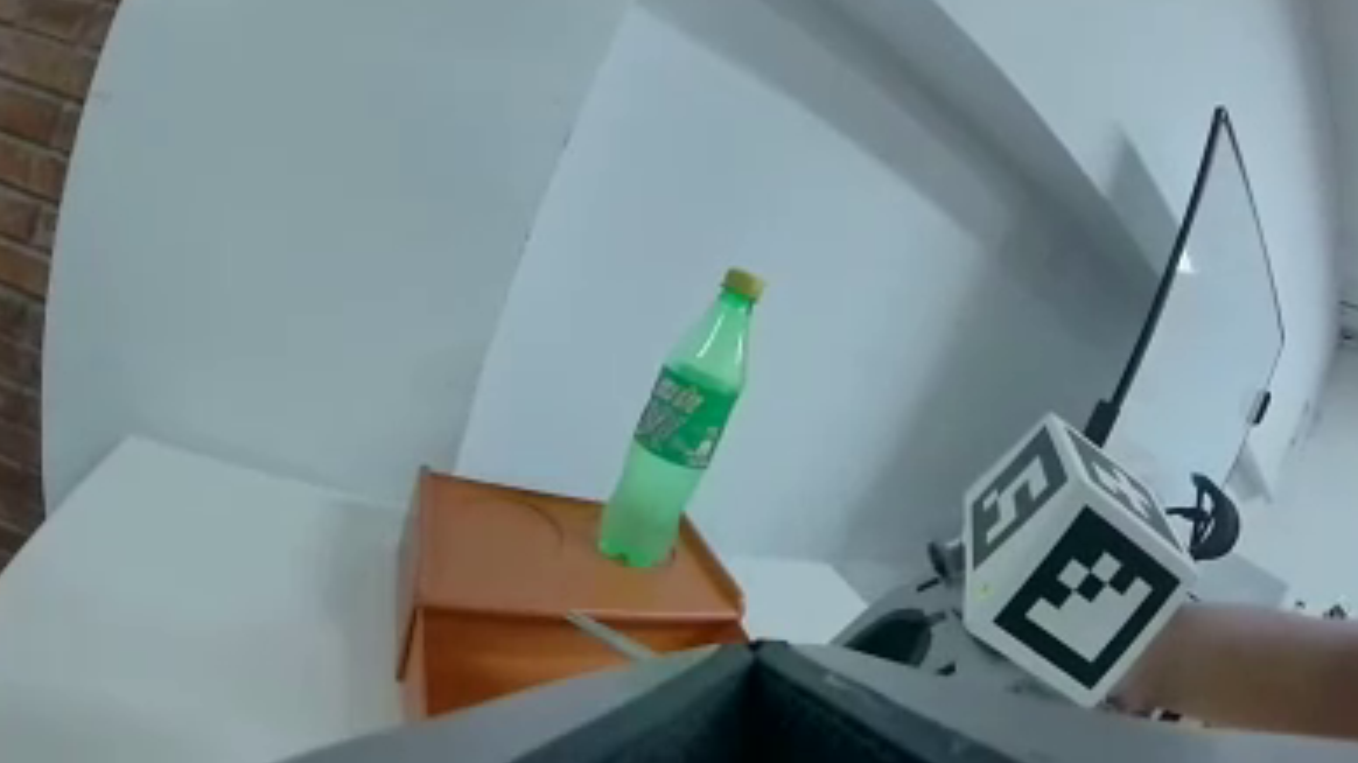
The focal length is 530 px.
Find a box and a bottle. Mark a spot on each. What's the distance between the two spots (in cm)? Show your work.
Box: pixel (533, 589), depth ~ 32.2 cm
Bottle: pixel (684, 421), depth ~ 37.4 cm
Offset in the image plane ~ 14.5 cm
Depth offset = 37.4 - 32.2 = 5.2 cm
Total distance = sqrt(offset in the image plane**2 + depth offset**2) = sqrt(14.5**2 + 5.2**2) = 15.4 cm
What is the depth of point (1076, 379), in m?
1.20
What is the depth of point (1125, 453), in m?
0.82
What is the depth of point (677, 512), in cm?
40.3
